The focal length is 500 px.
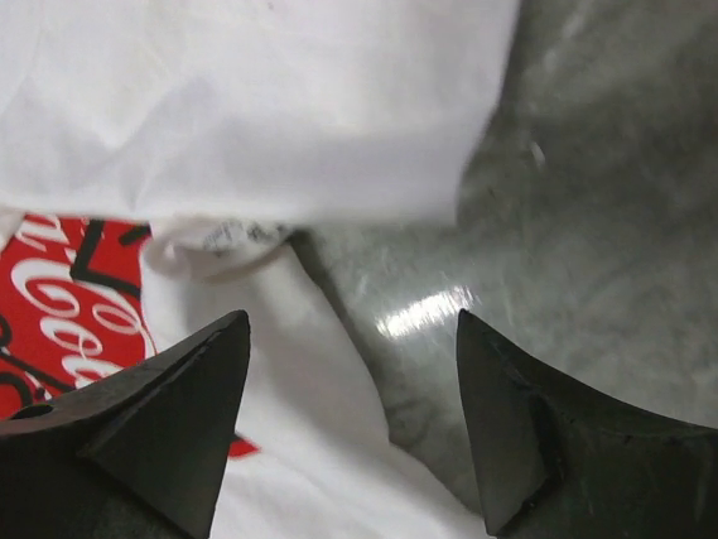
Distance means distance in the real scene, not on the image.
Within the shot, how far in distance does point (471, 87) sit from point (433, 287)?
0.079 metres

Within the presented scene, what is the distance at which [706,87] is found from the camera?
15.7 centimetres

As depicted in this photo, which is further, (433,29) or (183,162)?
(183,162)

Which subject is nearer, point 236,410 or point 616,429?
point 616,429

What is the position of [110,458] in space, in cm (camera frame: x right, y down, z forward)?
(-3.6, 2.7, 7.2)

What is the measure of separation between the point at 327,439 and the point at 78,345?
155mm

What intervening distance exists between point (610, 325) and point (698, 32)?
0.104 metres

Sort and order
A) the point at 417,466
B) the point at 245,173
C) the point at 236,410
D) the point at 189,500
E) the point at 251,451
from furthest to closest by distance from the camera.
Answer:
the point at 251,451 → the point at 417,466 → the point at 245,173 → the point at 236,410 → the point at 189,500

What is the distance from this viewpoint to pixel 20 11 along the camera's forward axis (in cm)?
22.1

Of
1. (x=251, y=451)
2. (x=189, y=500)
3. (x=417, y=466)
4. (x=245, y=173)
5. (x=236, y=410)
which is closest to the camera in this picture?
(x=189, y=500)

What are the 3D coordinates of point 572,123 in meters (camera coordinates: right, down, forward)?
(0.075, -0.052, 0.172)

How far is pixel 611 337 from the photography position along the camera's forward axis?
192 millimetres

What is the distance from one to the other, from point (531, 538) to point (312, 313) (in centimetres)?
14.8

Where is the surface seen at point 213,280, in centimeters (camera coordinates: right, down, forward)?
(-6.1, 0.5, 20.9)

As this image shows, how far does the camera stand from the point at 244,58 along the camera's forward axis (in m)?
0.198

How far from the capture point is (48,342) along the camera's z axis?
279mm

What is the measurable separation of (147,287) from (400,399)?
120mm

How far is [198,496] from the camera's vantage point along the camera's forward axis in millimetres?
107

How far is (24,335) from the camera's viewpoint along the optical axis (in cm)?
28.2

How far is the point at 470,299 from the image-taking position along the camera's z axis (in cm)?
20.3

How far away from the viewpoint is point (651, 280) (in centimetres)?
18.1

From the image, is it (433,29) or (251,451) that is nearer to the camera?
(433,29)

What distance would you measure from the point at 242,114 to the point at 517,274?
5.10 inches
